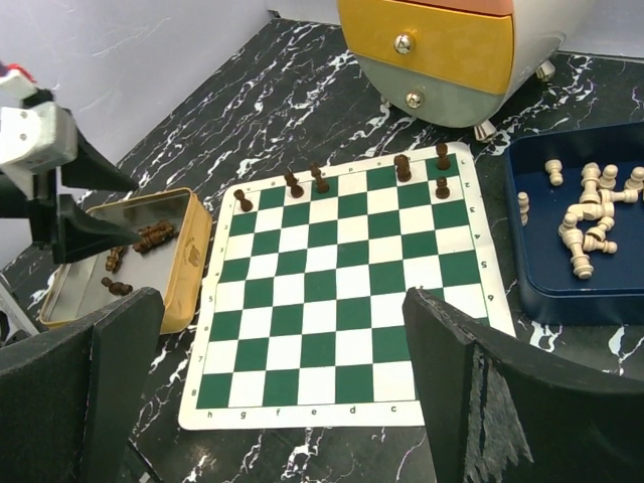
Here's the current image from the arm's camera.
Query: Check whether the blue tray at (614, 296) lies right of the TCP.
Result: yes
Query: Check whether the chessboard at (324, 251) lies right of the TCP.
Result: yes
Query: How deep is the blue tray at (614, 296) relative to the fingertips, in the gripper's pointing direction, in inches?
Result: 3.9in
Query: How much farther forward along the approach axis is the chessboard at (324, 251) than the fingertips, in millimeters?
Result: 241mm
